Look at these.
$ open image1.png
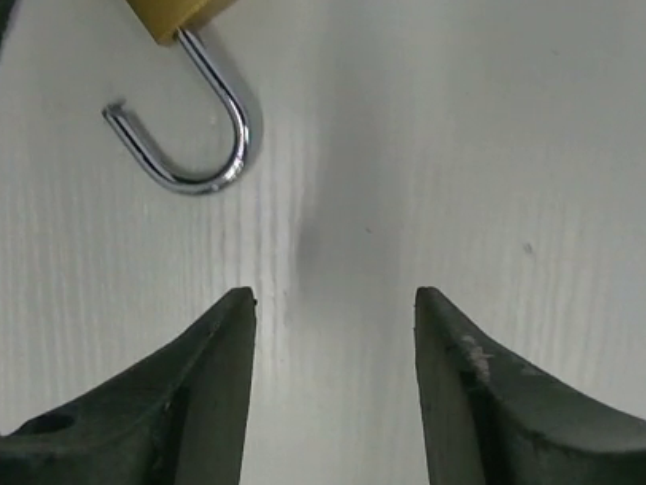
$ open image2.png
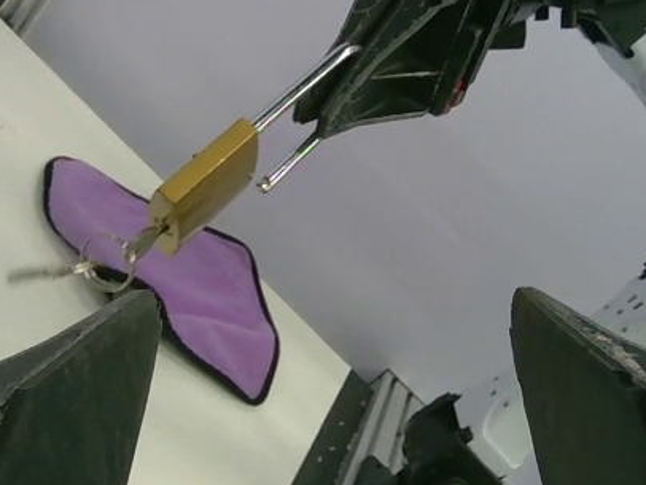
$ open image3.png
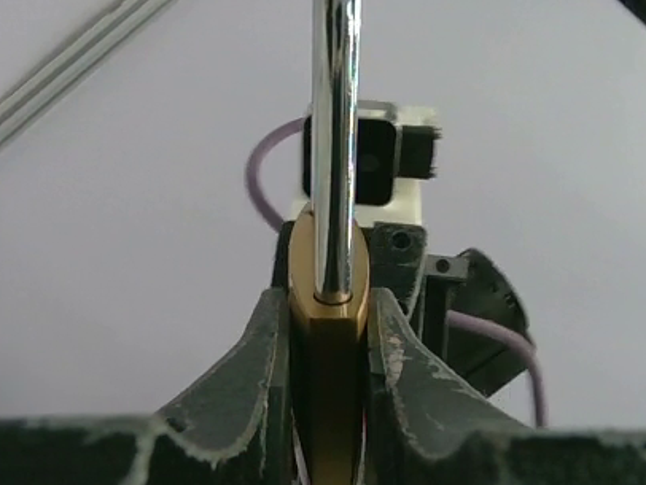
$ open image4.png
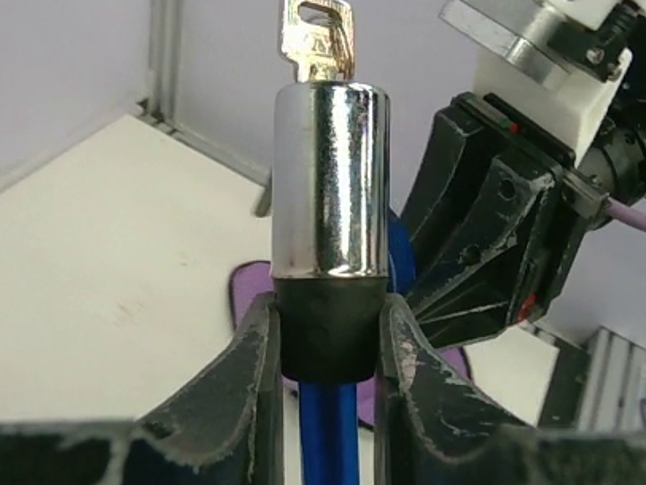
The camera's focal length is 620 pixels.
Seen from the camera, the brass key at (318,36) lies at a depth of 125 mm.
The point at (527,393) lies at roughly 747 mm from the camera.
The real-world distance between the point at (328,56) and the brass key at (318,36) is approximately 5 mm.
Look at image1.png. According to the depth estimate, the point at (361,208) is 188 mm from the camera.
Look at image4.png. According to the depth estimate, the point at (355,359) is 126 mm from the camera.
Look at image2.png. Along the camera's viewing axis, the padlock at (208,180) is 226 mm out.
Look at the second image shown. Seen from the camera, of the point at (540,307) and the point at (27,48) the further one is the point at (27,48).
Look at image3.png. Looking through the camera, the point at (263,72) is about 790 mm away.
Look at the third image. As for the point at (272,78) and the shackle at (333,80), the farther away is the point at (272,78).
